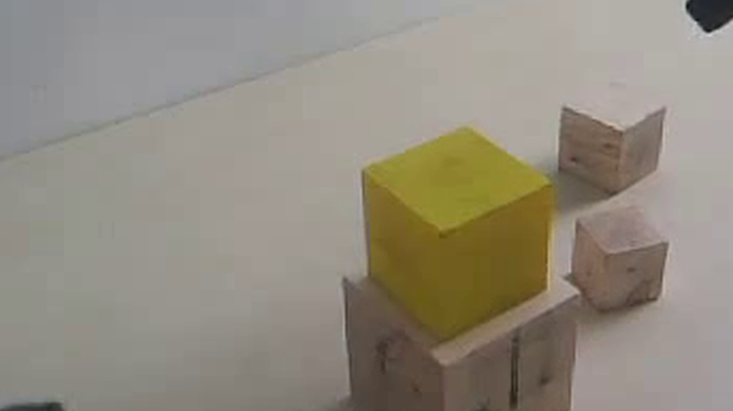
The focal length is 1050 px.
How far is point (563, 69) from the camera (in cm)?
82.2
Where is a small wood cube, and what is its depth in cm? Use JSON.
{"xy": [616, 245], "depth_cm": 57.2}
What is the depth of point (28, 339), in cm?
56.7
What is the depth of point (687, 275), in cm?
61.3
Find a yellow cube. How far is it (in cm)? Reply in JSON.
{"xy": [457, 211], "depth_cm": 42.7}
